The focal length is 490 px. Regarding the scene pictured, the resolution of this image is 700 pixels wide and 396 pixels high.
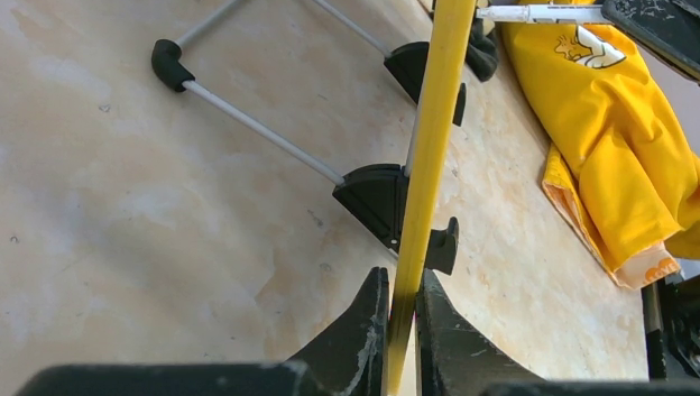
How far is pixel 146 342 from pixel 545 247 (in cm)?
33.1

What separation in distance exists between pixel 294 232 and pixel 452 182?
16.1 cm

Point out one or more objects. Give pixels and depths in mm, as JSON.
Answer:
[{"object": "whiteboard", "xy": [438, 106], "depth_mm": 91}]

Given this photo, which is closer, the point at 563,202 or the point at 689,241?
the point at 563,202

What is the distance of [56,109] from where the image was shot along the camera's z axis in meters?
0.184

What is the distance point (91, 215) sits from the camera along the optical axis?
0.171 meters

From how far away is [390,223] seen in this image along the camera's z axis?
224mm

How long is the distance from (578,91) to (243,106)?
400 millimetres

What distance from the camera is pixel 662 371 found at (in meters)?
0.421

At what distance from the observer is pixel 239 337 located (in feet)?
0.591

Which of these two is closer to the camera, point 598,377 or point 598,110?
point 598,377

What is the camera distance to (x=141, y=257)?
0.174m

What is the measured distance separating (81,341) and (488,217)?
277 mm

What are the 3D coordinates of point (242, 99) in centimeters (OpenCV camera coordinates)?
(-5.2, -4.9, 24.9)

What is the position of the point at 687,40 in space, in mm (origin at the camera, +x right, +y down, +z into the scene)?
(184, -86, 248)

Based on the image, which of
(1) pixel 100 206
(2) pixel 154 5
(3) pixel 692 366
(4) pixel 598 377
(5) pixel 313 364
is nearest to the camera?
(5) pixel 313 364

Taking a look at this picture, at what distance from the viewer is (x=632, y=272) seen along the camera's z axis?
465 millimetres

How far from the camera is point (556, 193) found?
472 millimetres
